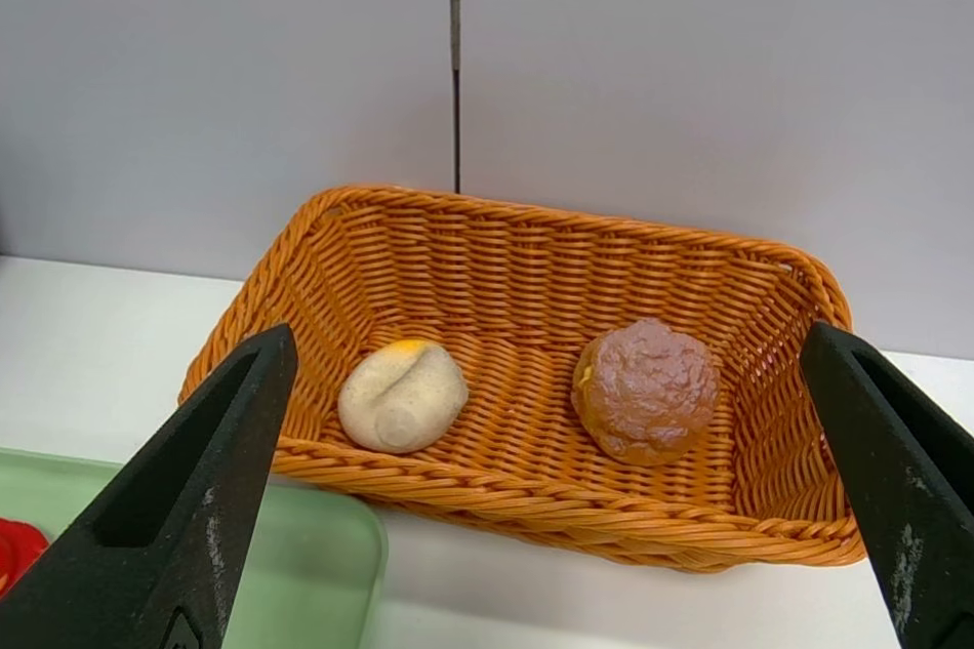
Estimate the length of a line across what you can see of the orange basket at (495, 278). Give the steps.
Real size ≈ 17.9 cm
Opposite edges: (513, 536), (560, 210)
Size in pixels = √((560 - 513)² + (536 - 210)²) = 329 px
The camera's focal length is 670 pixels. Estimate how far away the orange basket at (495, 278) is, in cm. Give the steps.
Distance from the camera = focal length × real size / size in pixels = 670 × 17.9 / 329 = 36.5 cm
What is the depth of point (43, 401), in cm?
39.6
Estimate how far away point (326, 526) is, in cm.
34.4
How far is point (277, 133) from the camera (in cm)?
38.2
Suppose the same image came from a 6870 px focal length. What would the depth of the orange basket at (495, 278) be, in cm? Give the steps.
Distance from the camera = focal length × real size / size in pixels = 6870 × 17.9 / 329 = 373.8 cm
